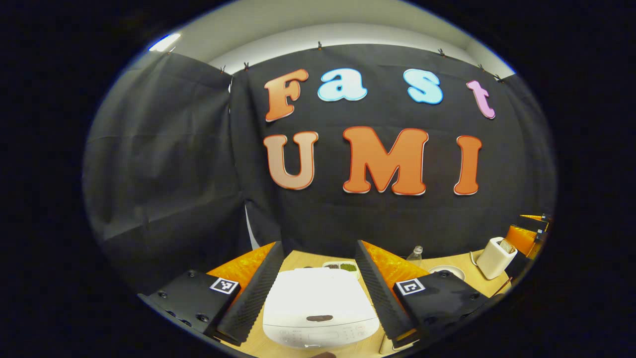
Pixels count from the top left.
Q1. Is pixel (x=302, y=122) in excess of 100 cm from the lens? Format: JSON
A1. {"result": false}

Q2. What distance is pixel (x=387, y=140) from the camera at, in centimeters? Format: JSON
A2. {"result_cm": 59.2}

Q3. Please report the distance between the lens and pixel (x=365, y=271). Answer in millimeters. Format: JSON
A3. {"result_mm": 107}

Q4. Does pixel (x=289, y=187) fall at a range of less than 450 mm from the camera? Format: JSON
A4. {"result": false}

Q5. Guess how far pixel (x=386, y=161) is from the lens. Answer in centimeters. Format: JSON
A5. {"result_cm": 60.5}

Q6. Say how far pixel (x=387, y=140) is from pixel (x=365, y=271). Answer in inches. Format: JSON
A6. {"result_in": 24.0}

